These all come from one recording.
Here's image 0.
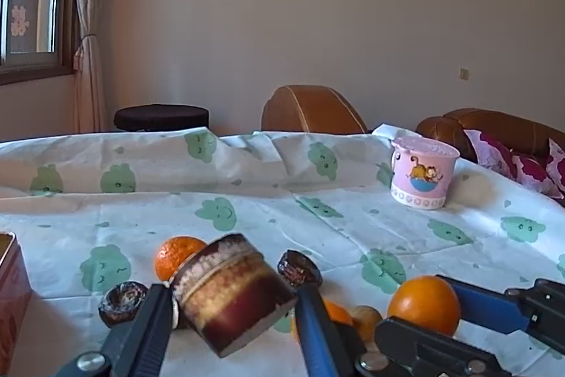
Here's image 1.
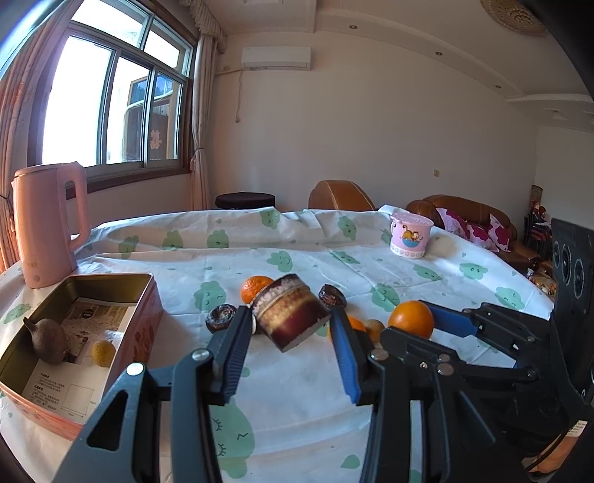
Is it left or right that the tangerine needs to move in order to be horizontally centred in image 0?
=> left
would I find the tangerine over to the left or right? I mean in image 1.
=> right
